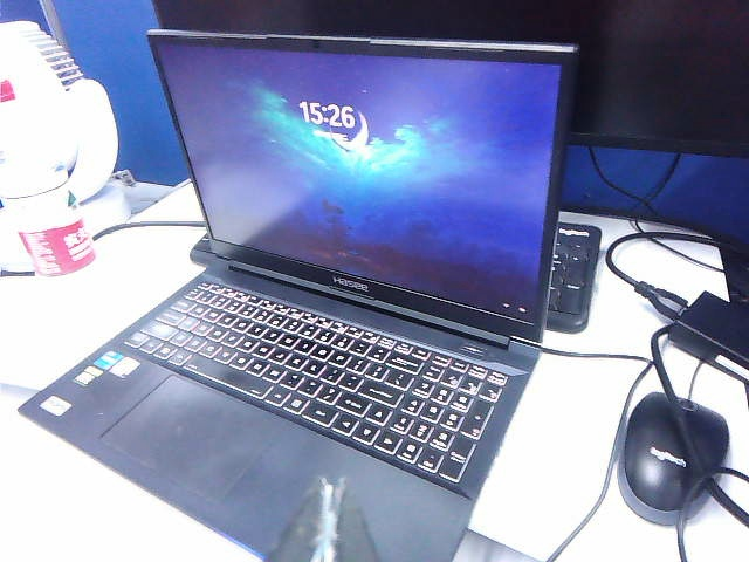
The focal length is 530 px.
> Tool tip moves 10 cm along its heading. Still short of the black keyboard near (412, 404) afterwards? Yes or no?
yes
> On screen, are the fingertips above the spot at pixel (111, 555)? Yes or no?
yes
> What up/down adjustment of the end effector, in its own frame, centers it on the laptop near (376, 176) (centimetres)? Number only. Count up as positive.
-7
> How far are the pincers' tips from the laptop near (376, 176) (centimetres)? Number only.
35
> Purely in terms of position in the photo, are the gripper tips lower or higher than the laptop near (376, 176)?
lower
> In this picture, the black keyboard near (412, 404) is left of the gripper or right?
right
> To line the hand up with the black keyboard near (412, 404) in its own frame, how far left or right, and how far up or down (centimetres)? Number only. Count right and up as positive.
[3, -21]
